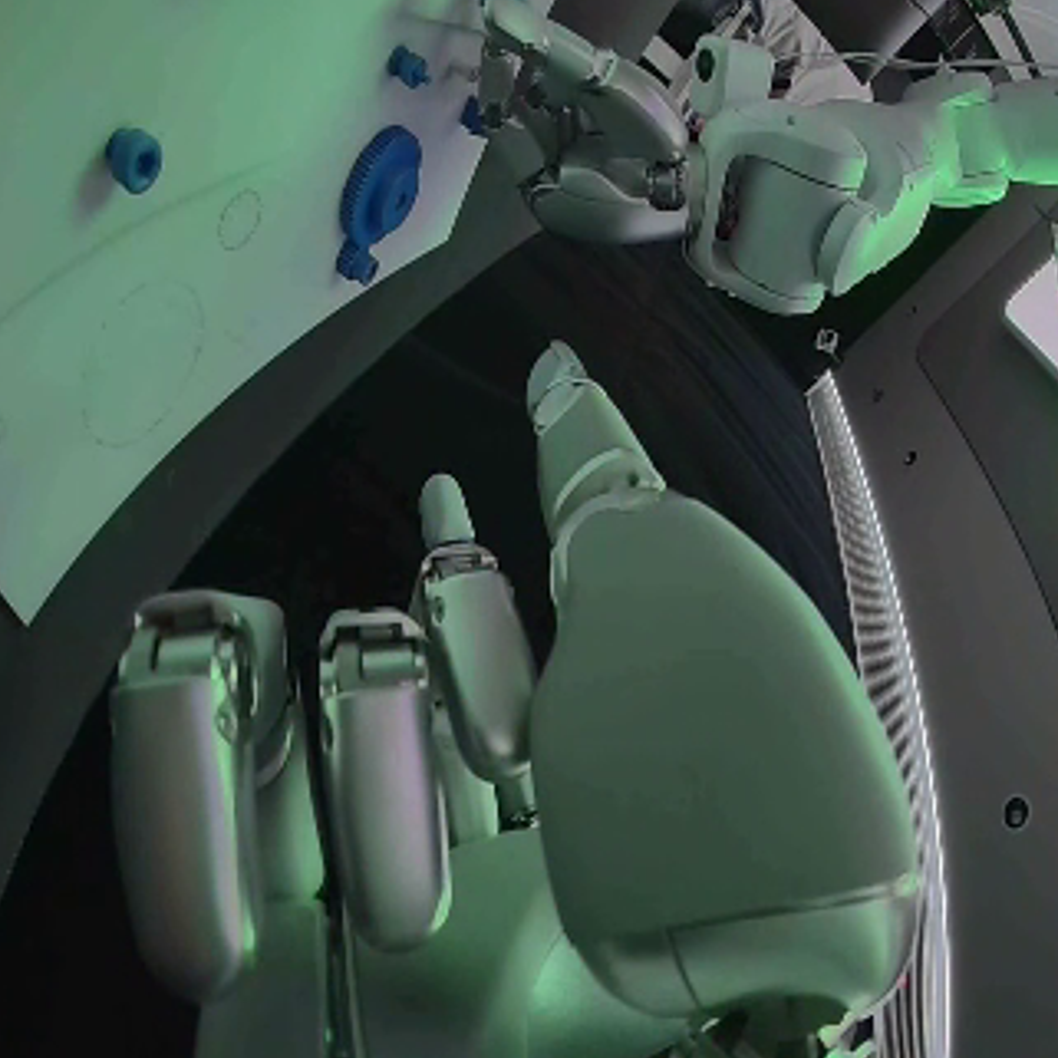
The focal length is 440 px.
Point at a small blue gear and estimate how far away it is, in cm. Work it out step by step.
Location: (383, 179)
Endpoints: (351, 279), (401, 129)
Size in the image = sqrt((401 - 351)^2 + (279 - 129)^2) = 158 px
True size ≈ 7.9 cm
Distance from the camera = focal length * true size / size in the image = 440 * 7.9 / 158 = 22.0 cm
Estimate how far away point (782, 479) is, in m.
1.752
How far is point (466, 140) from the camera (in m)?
0.275
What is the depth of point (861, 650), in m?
1.558
